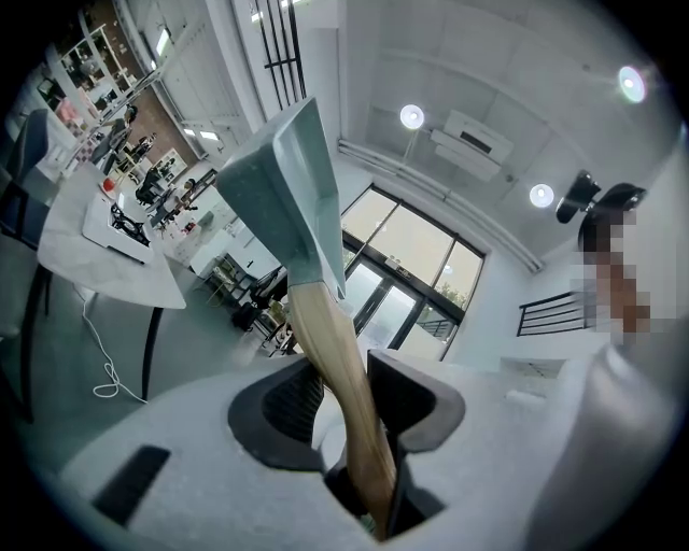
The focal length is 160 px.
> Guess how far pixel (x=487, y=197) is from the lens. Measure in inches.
109.9 in.
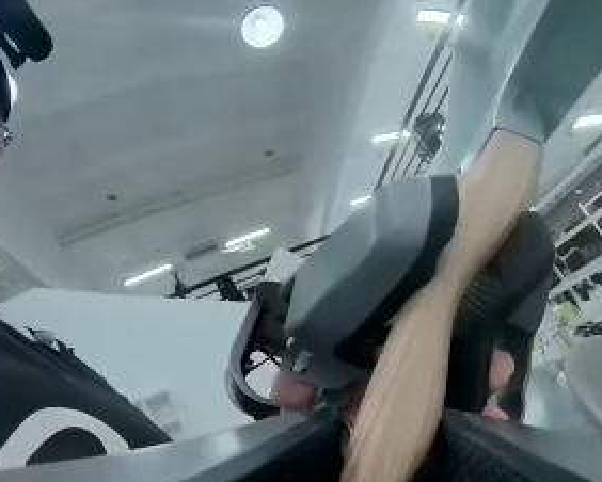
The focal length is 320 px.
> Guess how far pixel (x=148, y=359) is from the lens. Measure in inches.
110.9 in.
